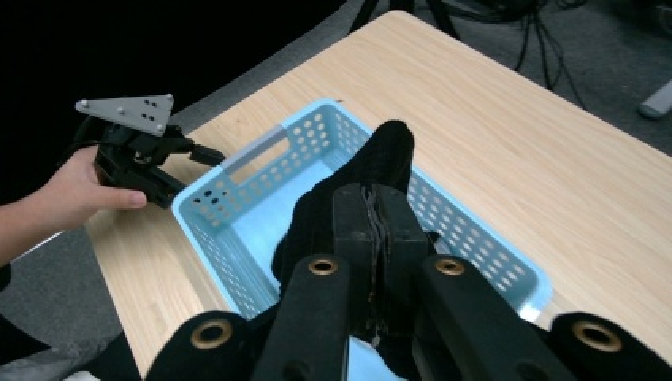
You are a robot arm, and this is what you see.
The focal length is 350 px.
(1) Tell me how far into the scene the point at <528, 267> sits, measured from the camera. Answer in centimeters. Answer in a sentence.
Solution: The z-distance from the camera to the point at <528, 267> is 27.0 centimeters.
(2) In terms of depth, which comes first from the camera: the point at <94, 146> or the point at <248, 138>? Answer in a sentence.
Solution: Weighing the point at <94, 146> against the point at <248, 138> for camera distance, the nearer is the point at <94, 146>.
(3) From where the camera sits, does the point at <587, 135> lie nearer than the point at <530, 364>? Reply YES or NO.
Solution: NO
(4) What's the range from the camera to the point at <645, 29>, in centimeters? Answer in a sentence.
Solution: The z-distance from the camera to the point at <645, 29> is 131.2 centimeters.
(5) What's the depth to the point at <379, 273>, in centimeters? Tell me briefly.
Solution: The depth of the point at <379, 273> is 8.5 centimeters.
